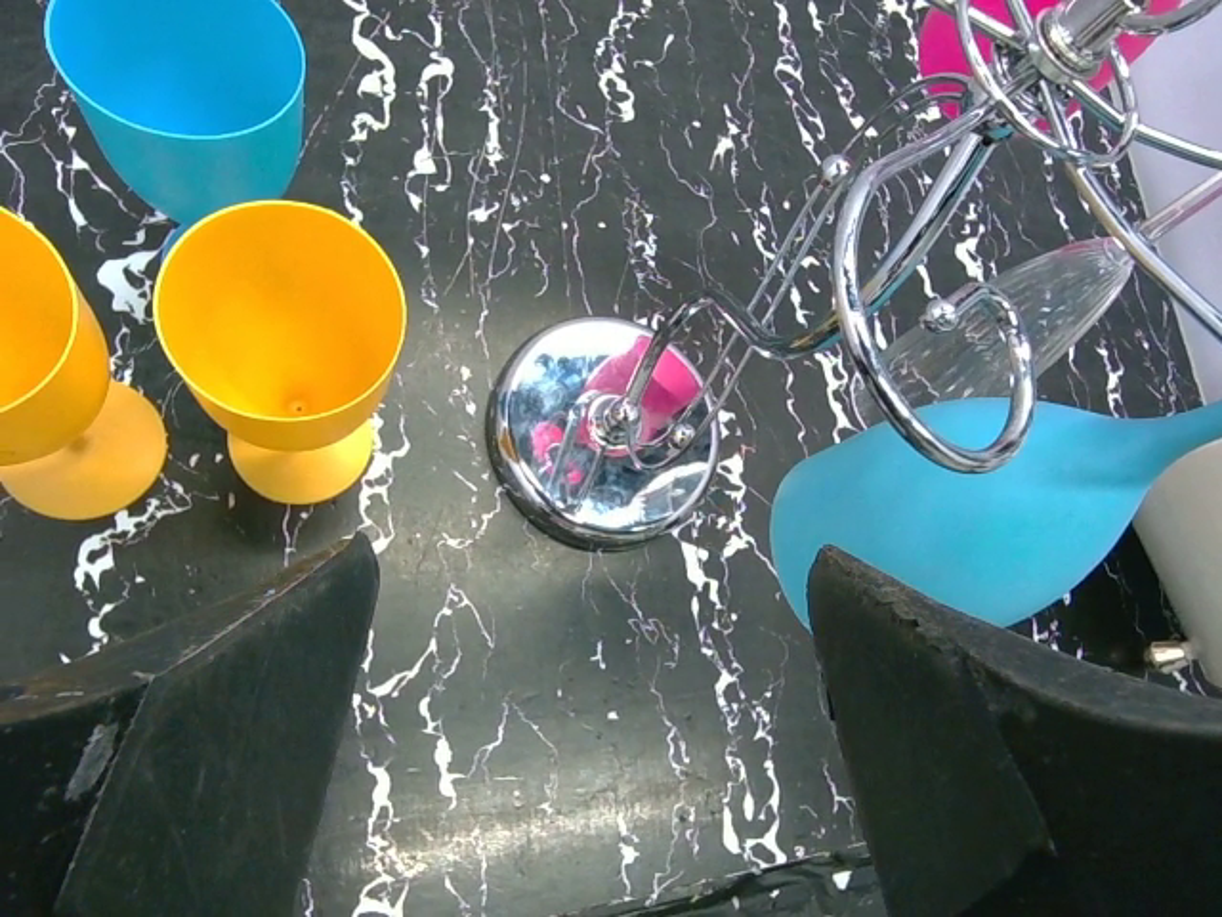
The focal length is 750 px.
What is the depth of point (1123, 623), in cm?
56.9
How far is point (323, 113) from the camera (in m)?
0.461
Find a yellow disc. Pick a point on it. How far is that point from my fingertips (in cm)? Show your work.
Where the fingertips would meet: at (588, 559), depth: about 14.9 cm
Yellow disc: at (298, 478), depth: about 39.8 cm
Ahead = object depth - fingertip depth = 39.8 - 14.9 = 24.9 cm
Right of the fingertips: about -15.8 cm
Down from the fingertips: about -1.1 cm
Distance = sqrt(ahead^2 + right^2 + down^2) = sqrt(24.9^2 + (-15.8)^2 + (-1.1)^2) = 29.5 cm
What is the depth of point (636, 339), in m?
0.473
